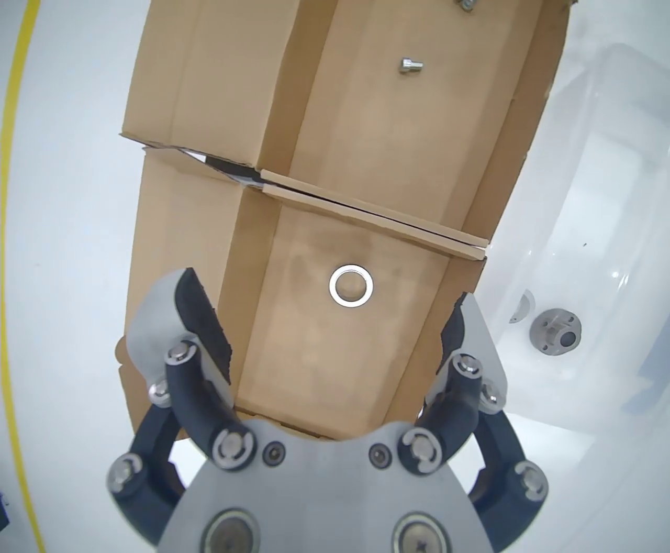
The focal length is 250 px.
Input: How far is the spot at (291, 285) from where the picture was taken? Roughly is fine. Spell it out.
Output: three hundred six millimetres
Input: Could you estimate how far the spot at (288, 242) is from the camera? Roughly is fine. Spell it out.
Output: two hundred ninety-six millimetres
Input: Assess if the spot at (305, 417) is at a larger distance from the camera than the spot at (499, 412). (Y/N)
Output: Y
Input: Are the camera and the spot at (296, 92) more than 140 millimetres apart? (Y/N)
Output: Y
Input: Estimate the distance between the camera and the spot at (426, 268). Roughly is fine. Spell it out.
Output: two hundred eighty-two millimetres
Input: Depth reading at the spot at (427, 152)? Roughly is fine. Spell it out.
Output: two hundred fifty-nine millimetres
